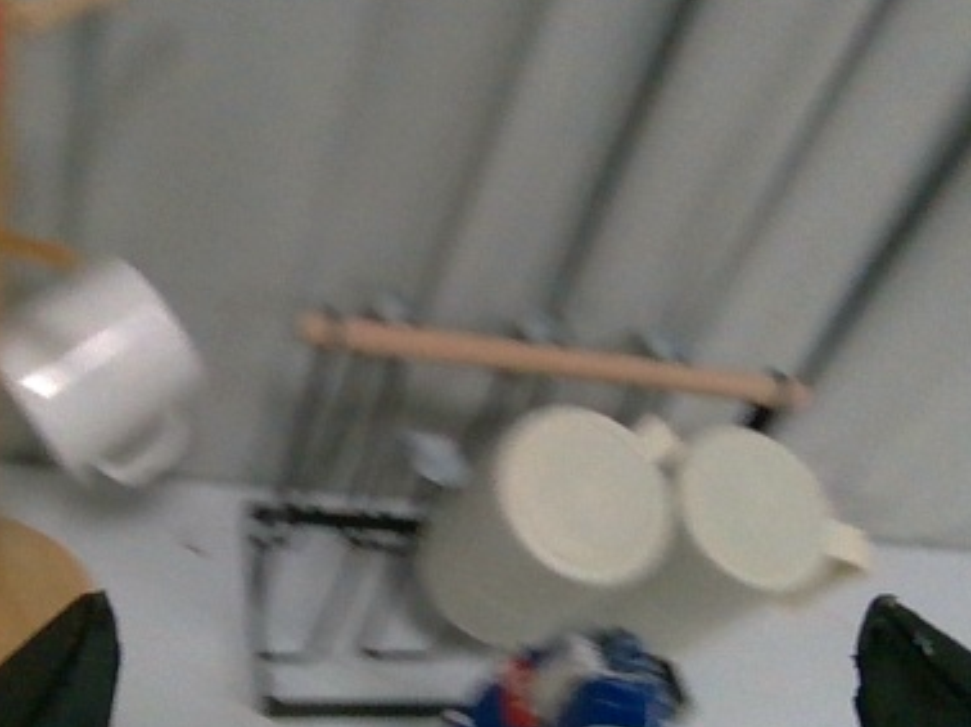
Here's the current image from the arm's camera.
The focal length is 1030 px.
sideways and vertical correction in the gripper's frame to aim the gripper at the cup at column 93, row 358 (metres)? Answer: 0.115 m to the left and 0.115 m down
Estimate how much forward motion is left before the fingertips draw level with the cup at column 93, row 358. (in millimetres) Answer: approximately 265 mm
